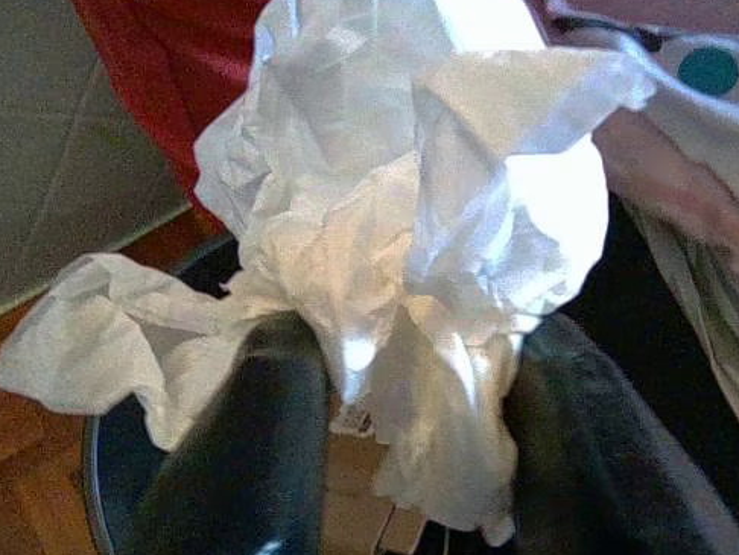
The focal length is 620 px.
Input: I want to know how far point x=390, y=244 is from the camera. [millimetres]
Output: 83 millimetres
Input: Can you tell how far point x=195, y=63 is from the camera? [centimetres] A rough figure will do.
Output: 33 centimetres
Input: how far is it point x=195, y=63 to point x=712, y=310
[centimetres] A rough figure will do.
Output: 38 centimetres
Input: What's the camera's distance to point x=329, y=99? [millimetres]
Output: 102 millimetres
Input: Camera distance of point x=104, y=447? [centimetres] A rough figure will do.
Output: 36 centimetres
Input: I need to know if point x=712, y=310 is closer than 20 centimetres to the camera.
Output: no
